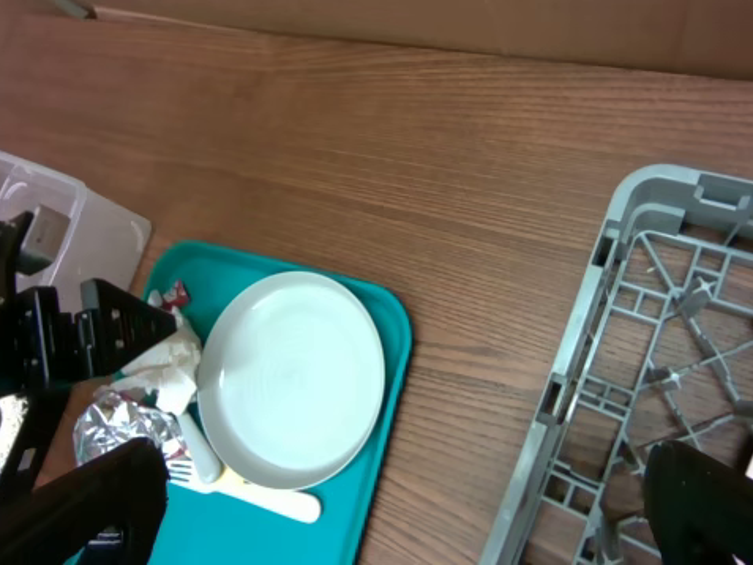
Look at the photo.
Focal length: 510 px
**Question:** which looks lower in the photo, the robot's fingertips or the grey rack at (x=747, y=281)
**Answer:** the robot's fingertips

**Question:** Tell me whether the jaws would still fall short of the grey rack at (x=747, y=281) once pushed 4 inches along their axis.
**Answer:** yes

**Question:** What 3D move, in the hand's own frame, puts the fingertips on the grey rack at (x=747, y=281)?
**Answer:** right: 9.3 inches, down: 3.0 inches and forward: 9.8 inches

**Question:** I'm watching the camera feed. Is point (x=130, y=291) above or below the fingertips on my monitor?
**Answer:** above

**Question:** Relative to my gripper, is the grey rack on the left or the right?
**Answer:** right

